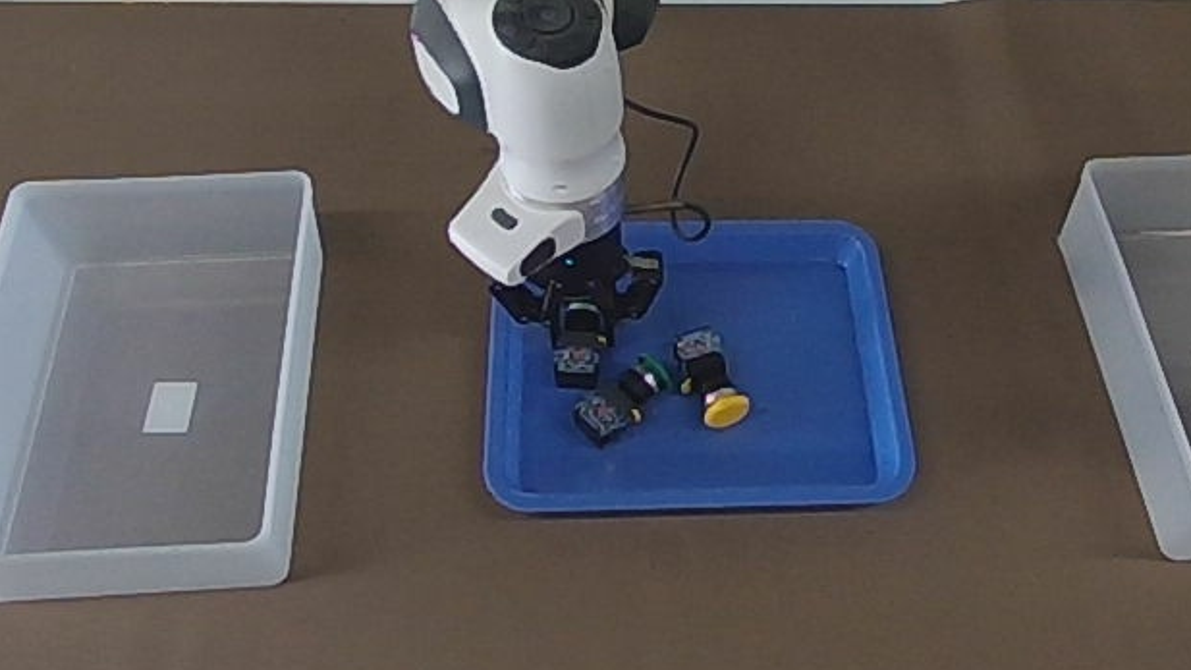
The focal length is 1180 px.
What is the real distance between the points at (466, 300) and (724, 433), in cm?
25.2
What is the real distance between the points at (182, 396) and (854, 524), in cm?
54.9
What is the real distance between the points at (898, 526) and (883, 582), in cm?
4.9
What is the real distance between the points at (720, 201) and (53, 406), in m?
0.591
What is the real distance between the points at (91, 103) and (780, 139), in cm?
66.7
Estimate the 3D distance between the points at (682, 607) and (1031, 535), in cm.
27.7
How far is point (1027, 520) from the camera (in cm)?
92.1
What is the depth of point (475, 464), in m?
0.930
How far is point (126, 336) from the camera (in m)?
0.997
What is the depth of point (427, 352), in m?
0.996
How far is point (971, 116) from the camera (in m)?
1.168
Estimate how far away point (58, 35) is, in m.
1.205
